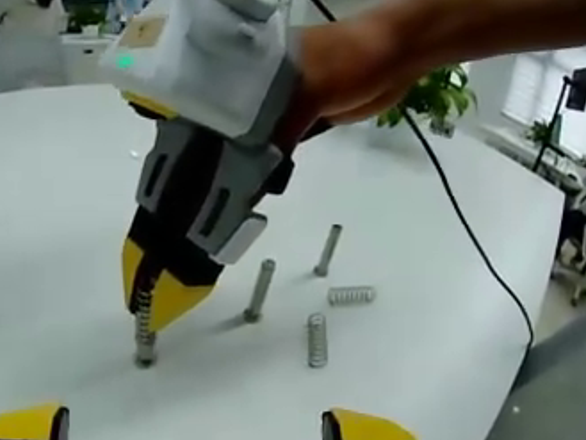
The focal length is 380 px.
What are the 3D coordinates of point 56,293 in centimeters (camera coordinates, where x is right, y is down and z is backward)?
(-19.8, 6.2, -26.8)

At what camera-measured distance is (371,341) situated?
1.088ft

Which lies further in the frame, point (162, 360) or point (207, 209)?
point (162, 360)

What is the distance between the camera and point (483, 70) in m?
4.977

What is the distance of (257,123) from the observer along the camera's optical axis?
165 mm

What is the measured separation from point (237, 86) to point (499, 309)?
45.7 cm

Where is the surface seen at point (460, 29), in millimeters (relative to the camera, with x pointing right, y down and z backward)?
(105, -111, -188)

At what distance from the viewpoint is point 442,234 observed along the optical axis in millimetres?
596

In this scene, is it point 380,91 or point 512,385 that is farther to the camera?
point 512,385

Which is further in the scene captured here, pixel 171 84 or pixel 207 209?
pixel 207 209

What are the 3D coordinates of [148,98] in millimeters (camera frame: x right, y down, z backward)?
(-56, -50, -138)

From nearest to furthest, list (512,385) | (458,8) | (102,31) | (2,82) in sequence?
(458,8) → (512,385) → (2,82) → (102,31)

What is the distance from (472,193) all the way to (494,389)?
0.658m

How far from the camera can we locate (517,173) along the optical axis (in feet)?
4.702

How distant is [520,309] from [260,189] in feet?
1.490

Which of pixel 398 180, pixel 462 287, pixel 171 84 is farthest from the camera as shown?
pixel 398 180

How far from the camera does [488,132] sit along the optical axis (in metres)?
3.201

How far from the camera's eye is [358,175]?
730 mm

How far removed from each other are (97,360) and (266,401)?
12.6cm

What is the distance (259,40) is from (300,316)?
0.255 metres

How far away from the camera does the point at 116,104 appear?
81.3cm

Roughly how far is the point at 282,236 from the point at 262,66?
31.3cm

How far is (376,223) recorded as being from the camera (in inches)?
21.77
